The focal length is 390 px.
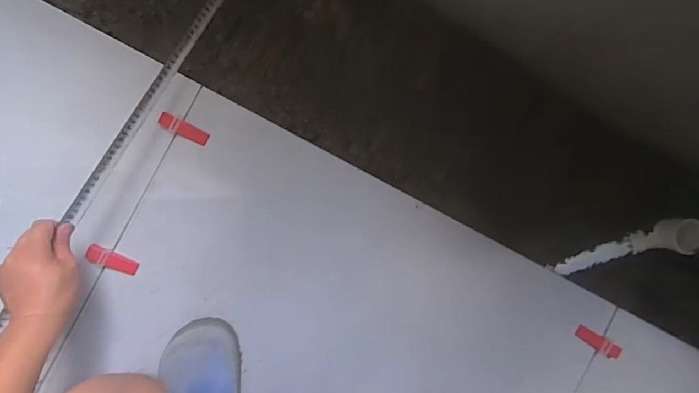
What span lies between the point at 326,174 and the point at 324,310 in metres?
0.217

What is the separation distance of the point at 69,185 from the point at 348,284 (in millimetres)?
448

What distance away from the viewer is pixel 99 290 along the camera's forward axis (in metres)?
0.580

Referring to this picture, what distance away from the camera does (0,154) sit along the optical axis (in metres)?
0.580

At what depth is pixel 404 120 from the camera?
0.624m

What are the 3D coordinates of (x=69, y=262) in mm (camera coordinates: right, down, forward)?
(-349, 82, 485)

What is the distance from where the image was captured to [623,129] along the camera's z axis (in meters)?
0.654

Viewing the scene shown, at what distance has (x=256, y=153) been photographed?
60.2 centimetres

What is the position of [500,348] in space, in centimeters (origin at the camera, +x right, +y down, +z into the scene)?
(25.7, 25.9, 66.6)

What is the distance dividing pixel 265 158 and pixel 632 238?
2.007 feet

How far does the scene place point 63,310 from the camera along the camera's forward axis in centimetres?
46.2

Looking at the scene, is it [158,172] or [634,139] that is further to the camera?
[634,139]

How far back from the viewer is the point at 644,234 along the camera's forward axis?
0.643m

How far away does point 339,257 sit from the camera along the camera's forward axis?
62.4 centimetres

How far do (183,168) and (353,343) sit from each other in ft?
1.248

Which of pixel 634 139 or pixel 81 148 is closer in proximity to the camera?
pixel 81 148

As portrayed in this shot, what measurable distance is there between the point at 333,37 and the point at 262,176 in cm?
24.6

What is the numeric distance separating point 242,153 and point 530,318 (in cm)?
54.5

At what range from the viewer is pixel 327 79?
0.605 m

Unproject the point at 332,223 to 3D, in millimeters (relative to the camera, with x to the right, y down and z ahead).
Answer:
(-27, 43, 622)
